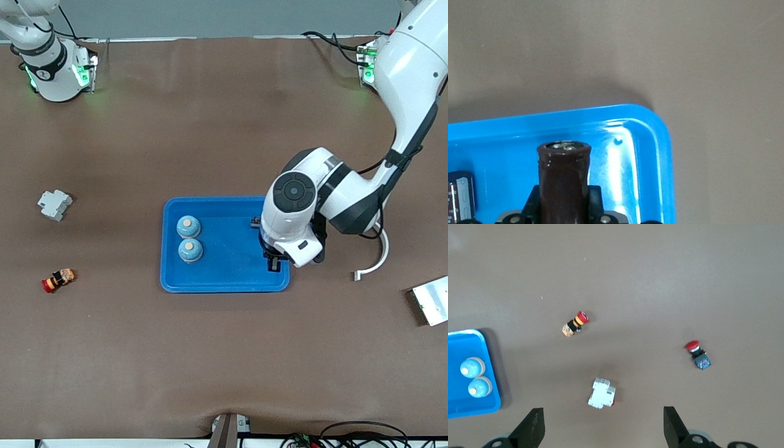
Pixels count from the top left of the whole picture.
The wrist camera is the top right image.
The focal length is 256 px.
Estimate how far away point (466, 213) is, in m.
0.220
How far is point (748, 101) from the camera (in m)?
0.231
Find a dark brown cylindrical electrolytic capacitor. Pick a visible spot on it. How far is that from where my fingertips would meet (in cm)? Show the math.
Where the fingertips would meet: pixel (566, 210), depth ≈ 16.4 cm
Dark brown cylindrical electrolytic capacitor: pixel (563, 205), depth ≈ 13.0 cm
Forward = object depth - fingertip depth = 13.0 - 16.4 = -3.4 cm
Right of the fingertips ≈ 0.1 cm
Down from the fingertips ≈ -1.5 cm
Distance = √(forward² + right² + down²) = √((-3.4)² + 0.1² + (-1.5)²) = 3.7 cm
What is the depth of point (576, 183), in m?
0.132
